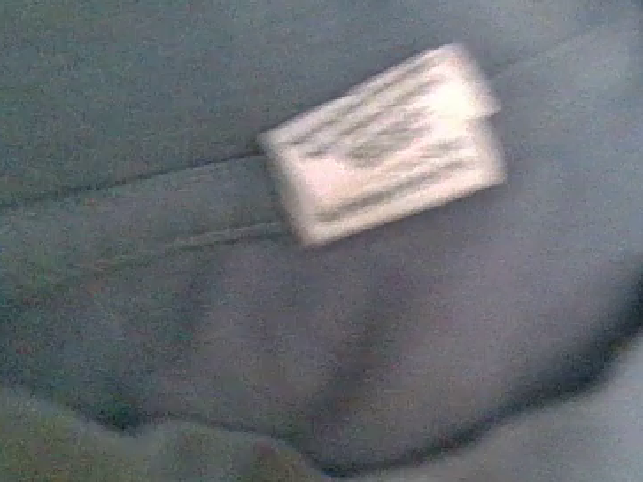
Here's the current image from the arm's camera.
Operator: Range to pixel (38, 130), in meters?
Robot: about 0.103 meters
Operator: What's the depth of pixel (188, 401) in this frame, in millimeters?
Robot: about 102 millimeters
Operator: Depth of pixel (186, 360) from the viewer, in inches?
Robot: about 4.0 inches
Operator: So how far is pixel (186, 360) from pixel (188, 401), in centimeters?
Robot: about 0.6 centimeters
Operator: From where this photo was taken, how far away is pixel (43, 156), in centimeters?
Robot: about 10.3 centimeters
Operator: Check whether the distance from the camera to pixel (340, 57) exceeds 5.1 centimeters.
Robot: yes
